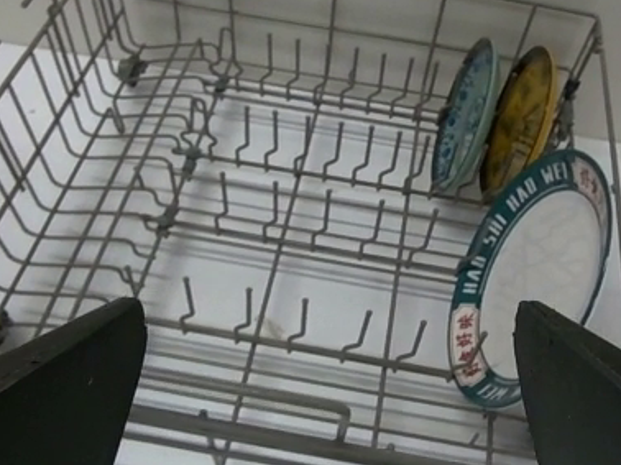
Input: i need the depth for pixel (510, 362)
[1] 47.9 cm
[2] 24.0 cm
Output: 1
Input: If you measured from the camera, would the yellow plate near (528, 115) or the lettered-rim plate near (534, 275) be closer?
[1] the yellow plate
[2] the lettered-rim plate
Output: 2
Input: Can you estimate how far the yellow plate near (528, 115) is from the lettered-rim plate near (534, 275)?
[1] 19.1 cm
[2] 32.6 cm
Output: 1
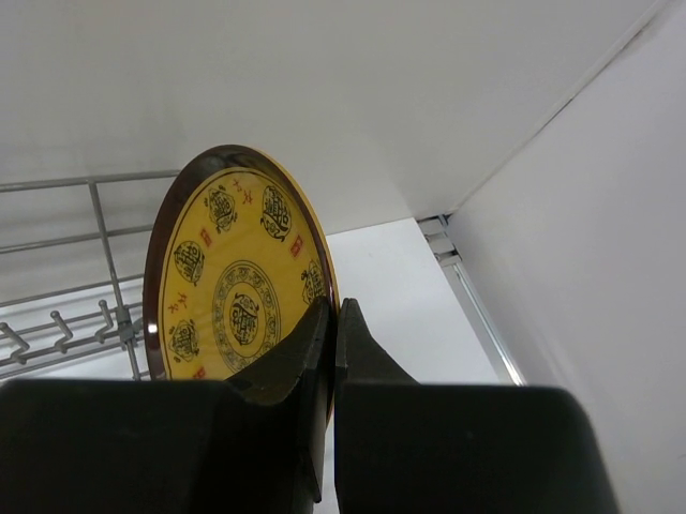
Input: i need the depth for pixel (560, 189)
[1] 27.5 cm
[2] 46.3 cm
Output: 2
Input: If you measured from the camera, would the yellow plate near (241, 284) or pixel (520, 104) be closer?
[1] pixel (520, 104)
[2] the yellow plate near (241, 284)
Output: 2
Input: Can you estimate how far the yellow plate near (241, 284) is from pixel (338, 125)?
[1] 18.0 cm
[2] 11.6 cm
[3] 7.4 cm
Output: 1
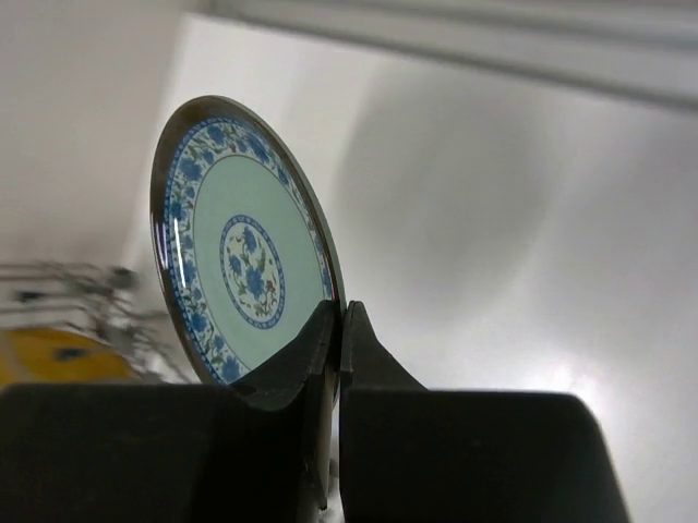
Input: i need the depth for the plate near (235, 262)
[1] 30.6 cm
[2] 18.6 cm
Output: 2
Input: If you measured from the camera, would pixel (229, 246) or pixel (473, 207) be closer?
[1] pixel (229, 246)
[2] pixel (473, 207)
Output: 1
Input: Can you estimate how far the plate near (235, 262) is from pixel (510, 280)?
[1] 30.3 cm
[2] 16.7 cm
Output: 2
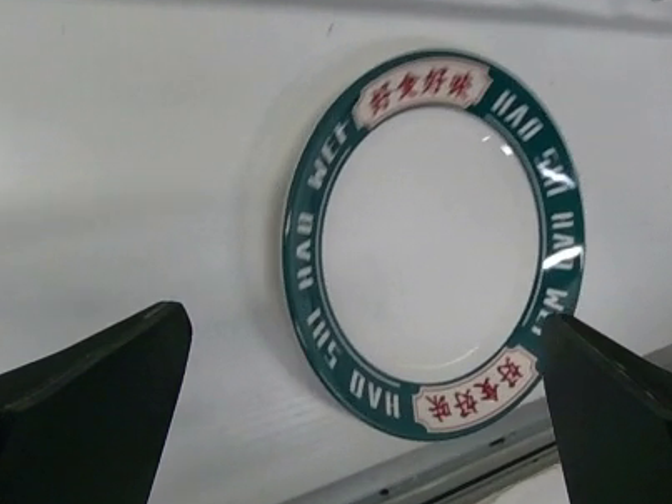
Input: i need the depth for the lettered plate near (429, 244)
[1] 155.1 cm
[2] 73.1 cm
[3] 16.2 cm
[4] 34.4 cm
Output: 4
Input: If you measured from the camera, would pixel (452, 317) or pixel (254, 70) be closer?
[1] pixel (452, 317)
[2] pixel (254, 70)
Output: 2
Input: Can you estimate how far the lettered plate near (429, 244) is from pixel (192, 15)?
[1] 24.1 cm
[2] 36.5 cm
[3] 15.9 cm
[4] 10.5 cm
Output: 3
